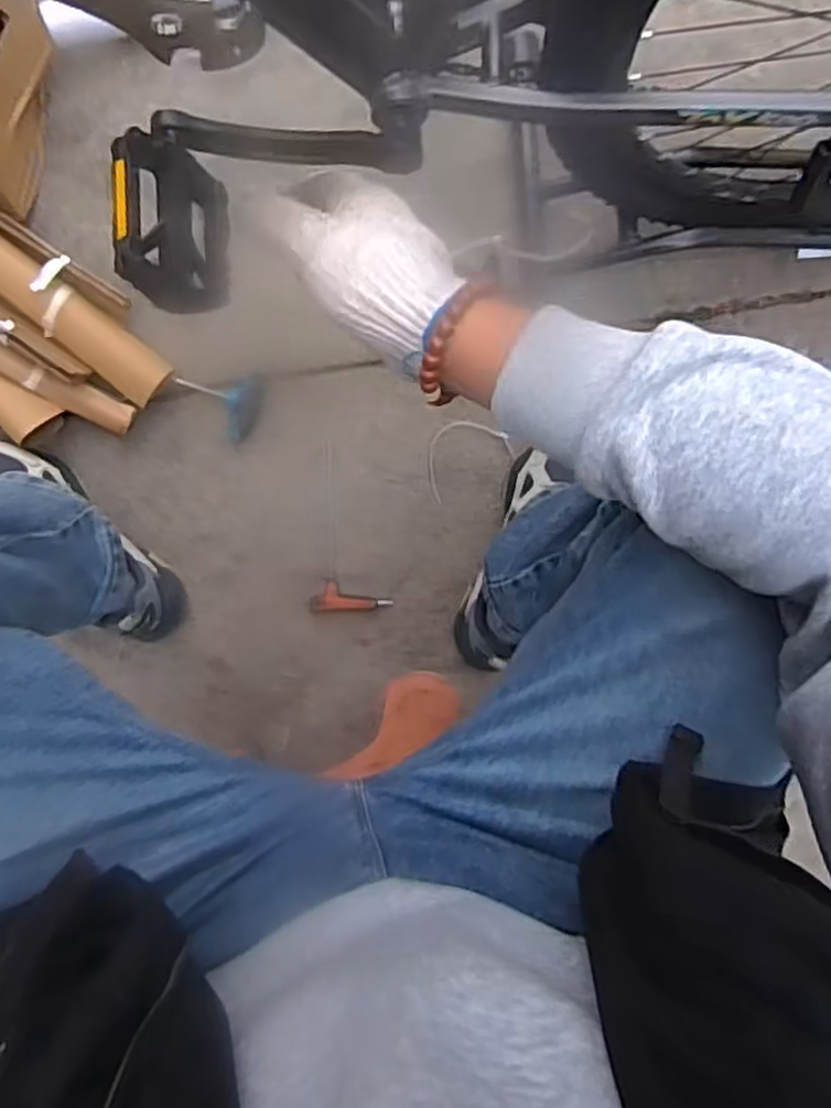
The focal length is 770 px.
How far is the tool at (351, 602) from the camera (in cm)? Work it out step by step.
Edges: (309, 604), (392, 601)
Actual span across the line of sight ~ 9.5 cm
Apparent span = sqrt((392 - 309)**2 + (604 - 601)**2) = 83 px
Depth = focal length * actual span / apparent span = 770 * 9.5 / 83 = 88.1 cm
